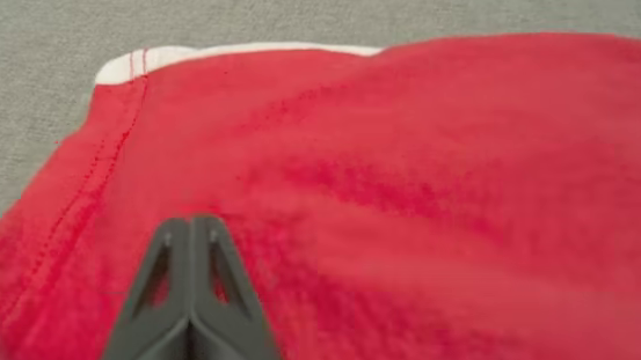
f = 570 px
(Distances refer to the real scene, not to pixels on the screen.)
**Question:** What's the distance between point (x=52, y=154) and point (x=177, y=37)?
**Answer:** 8 centimetres.

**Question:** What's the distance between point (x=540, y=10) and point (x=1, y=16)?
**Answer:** 23 centimetres.

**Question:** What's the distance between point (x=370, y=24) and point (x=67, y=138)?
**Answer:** 12 centimetres.

